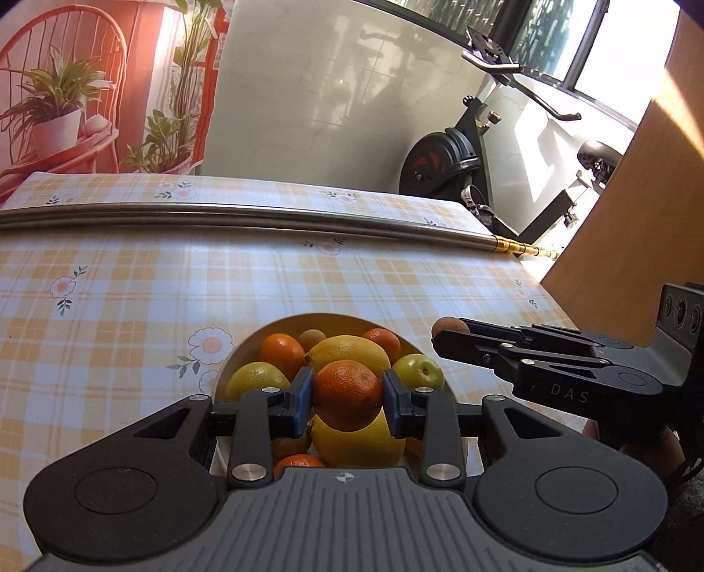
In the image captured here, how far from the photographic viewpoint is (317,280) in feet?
1.204

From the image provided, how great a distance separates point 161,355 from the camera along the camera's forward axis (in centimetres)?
23.8

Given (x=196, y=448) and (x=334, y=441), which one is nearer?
(x=196, y=448)

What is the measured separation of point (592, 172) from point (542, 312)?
1.874 feet

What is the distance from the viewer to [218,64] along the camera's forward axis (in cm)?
90.0

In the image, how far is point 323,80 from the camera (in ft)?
3.973

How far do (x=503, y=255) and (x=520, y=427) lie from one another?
0.578 m

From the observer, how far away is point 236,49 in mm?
981

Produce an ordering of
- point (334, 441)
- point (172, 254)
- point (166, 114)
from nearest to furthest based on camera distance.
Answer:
point (334, 441)
point (172, 254)
point (166, 114)

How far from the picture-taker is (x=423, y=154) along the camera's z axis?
1.388m

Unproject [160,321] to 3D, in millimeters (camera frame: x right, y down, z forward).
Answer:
(-165, 21, 260)

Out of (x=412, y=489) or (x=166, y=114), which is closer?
(x=412, y=489)

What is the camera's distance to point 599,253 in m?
0.465

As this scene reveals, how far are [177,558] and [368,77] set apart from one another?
5.306 ft

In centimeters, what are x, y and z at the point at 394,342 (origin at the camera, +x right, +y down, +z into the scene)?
(4.2, 3.9, 28.2)

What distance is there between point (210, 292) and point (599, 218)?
0.637 m

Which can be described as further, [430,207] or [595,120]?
[595,120]

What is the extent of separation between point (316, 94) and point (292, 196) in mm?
1057

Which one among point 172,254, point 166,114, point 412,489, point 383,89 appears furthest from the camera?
point 383,89

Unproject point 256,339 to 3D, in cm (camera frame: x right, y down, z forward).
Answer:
(-7.0, 3.2, 25.1)

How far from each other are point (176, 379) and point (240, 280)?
0.433 ft

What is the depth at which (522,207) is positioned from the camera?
1236mm

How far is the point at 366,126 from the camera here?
1.439 m
